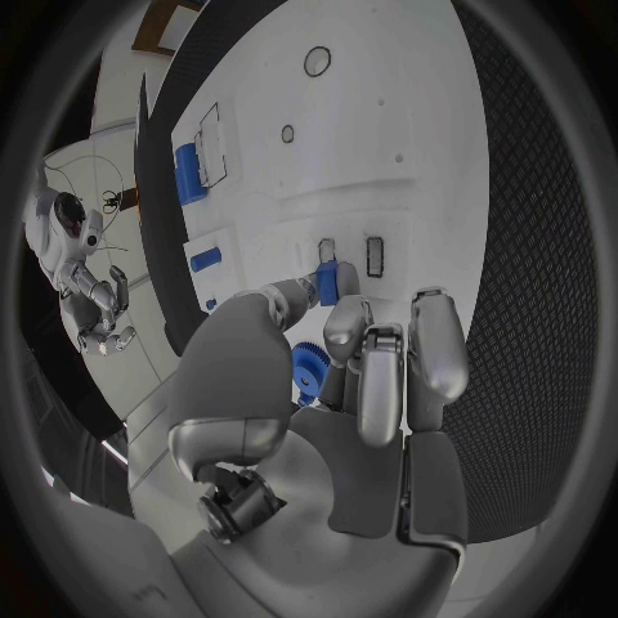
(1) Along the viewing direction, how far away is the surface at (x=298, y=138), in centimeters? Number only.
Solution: 10.4
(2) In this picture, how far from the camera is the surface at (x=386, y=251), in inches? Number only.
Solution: 4.2
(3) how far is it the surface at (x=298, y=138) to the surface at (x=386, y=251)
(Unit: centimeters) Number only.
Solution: 9.1
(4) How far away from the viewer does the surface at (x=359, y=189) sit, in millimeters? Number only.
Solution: 104
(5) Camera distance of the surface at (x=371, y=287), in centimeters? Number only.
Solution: 12.1
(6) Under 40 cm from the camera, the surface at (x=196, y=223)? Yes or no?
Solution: Yes
